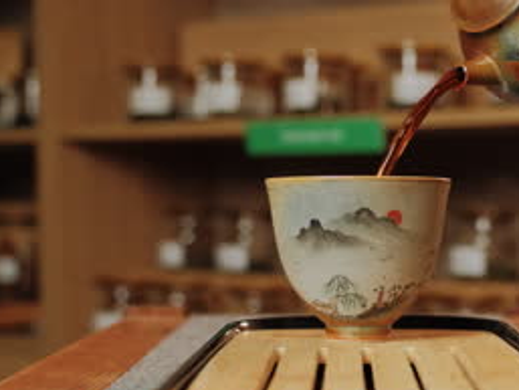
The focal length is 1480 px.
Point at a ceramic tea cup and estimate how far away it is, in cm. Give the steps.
Position in the image: (358, 245)
Endpoints: (275, 239), (437, 249)
Size in pixels = √((437 − 275)² + (249 − 239)²) = 162 px
Actual size ≈ 6.1 cm
Depth = focal length × actual size ÷ size in pixels = 1480 × 6.1 ÷ 162 = 55.7 cm
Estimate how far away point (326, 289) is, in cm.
56.4
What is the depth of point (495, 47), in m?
0.602
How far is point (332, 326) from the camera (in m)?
0.574
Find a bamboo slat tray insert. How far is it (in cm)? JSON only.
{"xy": [370, 386], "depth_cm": 51.8}
